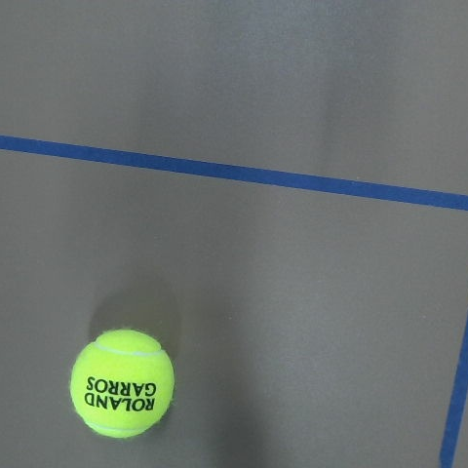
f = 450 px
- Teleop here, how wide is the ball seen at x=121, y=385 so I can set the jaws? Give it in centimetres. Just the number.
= 6.5
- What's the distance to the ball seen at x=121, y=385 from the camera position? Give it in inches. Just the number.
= 10.9
